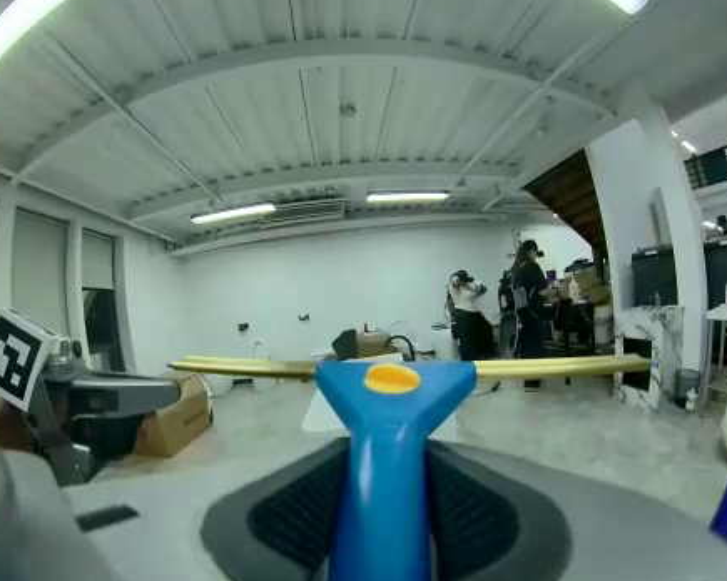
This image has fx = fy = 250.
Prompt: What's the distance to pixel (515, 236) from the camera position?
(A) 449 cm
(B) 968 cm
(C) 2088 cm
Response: (A)

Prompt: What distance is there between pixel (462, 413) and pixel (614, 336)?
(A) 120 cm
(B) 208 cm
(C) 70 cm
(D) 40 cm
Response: (B)

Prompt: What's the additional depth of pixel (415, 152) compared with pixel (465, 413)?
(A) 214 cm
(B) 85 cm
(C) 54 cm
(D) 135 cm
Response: (B)

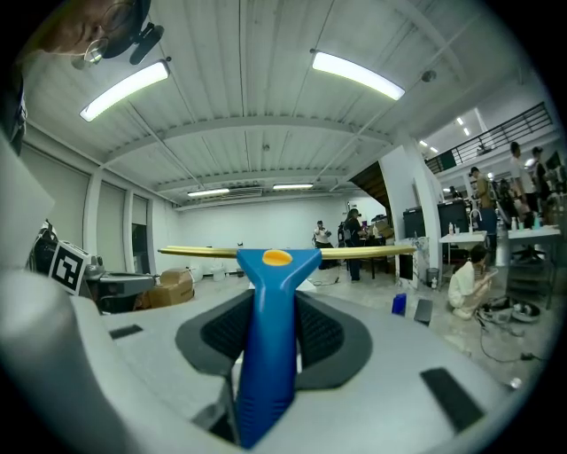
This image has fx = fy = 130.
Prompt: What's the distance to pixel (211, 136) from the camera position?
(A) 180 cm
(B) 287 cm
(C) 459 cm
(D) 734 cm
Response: (A)

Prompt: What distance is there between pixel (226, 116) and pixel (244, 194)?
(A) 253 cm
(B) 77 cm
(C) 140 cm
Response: (A)

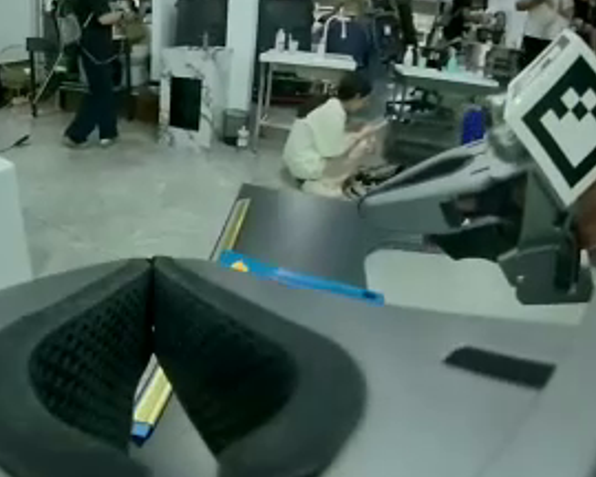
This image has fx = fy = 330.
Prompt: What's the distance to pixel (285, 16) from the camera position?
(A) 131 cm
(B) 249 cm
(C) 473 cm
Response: (B)

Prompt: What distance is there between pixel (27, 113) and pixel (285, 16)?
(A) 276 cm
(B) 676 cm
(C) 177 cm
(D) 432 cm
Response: (A)

